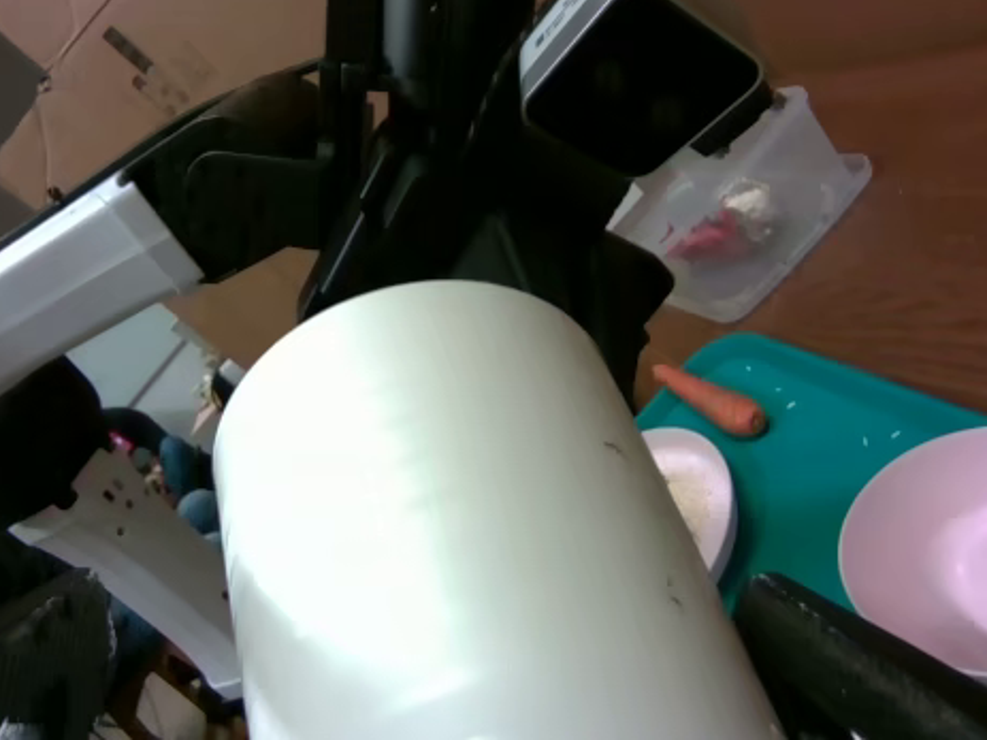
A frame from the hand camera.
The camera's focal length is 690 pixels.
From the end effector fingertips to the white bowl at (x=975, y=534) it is 36 cm.
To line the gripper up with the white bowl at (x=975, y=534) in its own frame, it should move 26 cm right and 14 cm down.
